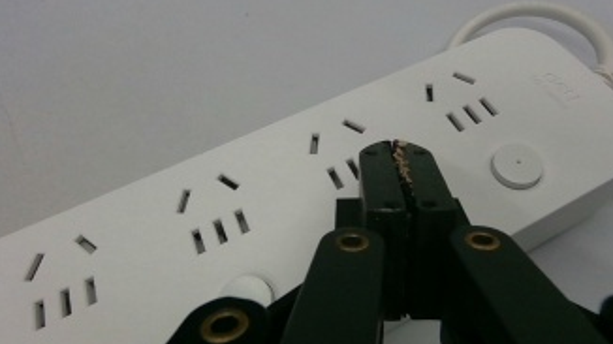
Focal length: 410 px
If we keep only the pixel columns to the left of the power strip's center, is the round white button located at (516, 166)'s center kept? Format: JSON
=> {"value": "no"}
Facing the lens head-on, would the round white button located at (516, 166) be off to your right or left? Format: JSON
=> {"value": "left"}
